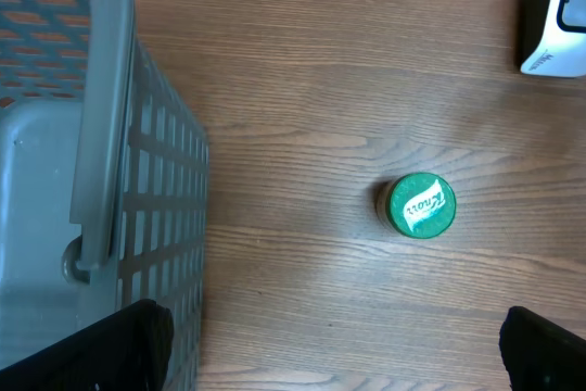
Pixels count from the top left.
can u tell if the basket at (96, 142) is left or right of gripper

left

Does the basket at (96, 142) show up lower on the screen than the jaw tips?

no

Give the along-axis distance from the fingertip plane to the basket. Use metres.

0.071 m

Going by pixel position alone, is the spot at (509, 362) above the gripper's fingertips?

no

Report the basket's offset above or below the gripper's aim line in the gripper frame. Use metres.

up: 0.027 m

